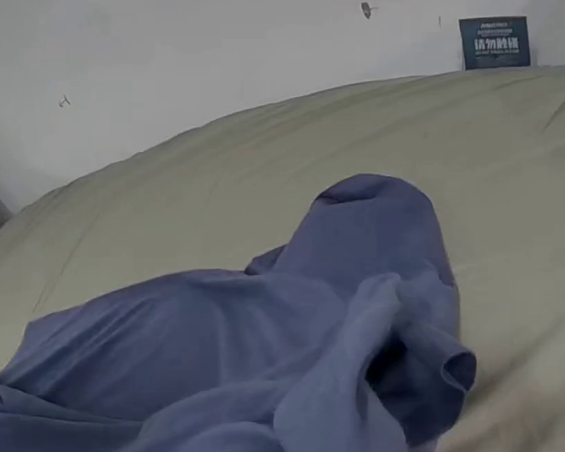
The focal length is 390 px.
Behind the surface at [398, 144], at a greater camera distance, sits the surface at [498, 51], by 30.5 cm.
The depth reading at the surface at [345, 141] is 66.2 cm.
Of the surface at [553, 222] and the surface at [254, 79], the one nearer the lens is the surface at [553, 222].
